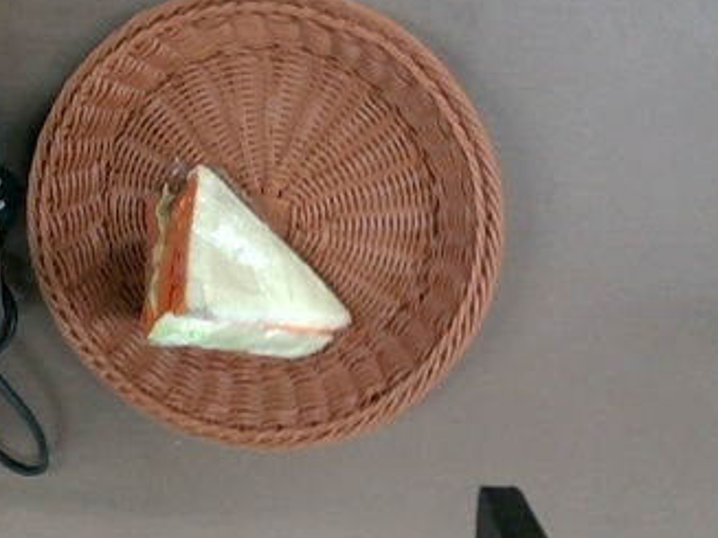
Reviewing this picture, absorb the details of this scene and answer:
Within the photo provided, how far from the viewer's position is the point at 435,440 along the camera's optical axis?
2.041 ft

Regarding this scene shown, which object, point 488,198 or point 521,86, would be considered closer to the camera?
point 488,198

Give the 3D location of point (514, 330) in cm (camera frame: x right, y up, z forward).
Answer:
(10.6, -4.1, 59.8)

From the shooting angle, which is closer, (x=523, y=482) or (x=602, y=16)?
(x=602, y=16)

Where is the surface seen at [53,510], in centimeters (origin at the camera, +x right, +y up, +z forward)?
(-23.1, -18.2, 63.6)

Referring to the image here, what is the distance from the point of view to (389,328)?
1.887 ft

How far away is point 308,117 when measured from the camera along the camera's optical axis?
531 mm

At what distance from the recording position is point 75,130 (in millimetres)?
505

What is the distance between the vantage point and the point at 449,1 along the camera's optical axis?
1.743ft

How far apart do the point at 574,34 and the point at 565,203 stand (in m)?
0.109

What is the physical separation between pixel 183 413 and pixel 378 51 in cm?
26.3

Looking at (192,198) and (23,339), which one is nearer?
(192,198)

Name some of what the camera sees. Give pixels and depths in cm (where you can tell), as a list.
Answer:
- black cable (5, 422)
- round reddish-brown basket (376, 128): 53.6 cm
- sandwich (229, 275): 48.3 cm

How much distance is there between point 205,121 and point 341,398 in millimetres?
201

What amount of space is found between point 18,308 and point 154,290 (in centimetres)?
16.3

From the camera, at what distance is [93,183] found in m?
0.539

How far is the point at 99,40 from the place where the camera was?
534mm

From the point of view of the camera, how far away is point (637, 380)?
2.003ft
